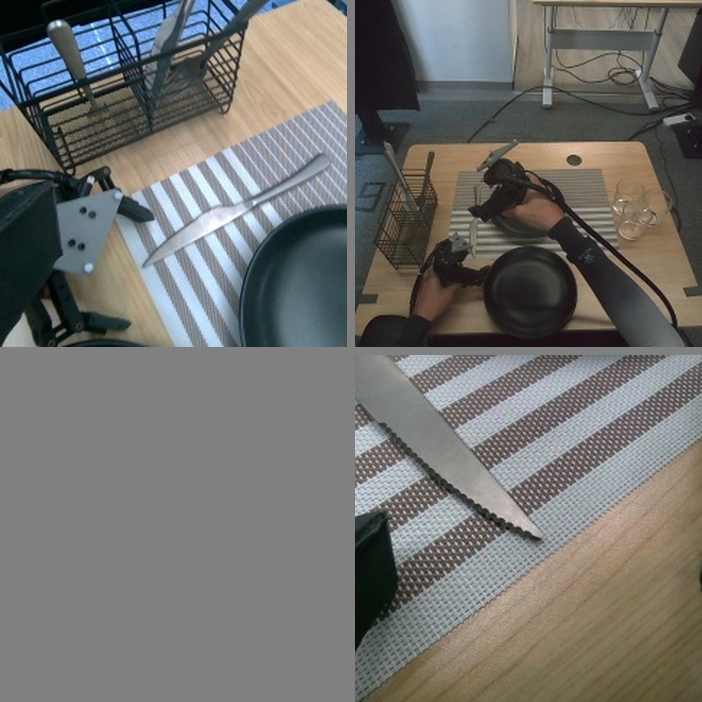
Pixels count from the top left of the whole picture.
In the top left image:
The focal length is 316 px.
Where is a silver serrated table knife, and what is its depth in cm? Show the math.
Location: (236, 210)
Edge pixels: (153, 252), (328, 157)
Apparent size = sqrt((328 - 153)^2 + (252 - 157)^2) = 199 px
Actual size ≈ 21.8 cm
Depth = focal length * actual size / apparent size = 316 * 21.8 / 199 = 34.6 cm
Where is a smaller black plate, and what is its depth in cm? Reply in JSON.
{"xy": [300, 289], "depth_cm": 28.1}
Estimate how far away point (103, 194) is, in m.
0.211
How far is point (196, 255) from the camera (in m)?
0.306
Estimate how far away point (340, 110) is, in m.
0.384
